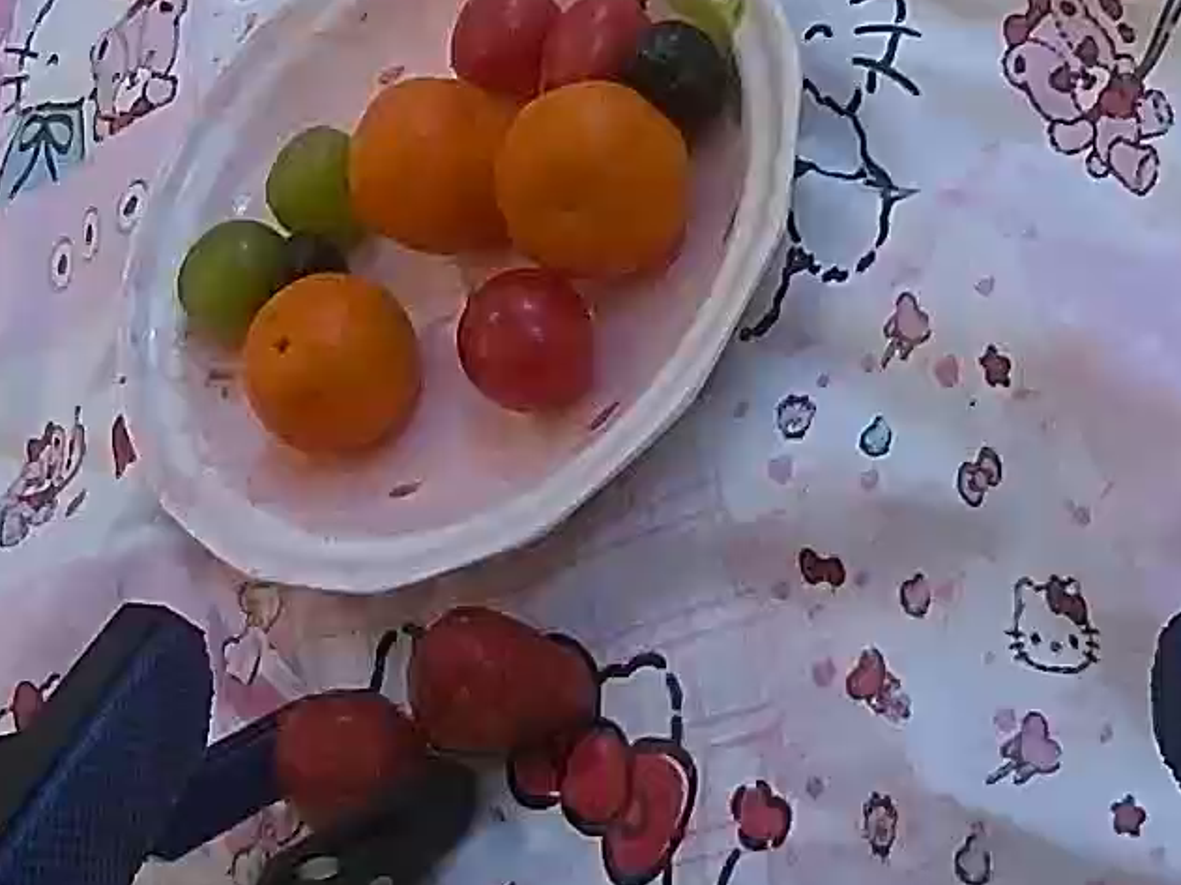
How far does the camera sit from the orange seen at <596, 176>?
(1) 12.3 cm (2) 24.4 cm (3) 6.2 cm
2
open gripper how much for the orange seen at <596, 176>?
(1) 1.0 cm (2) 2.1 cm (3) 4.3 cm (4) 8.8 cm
3
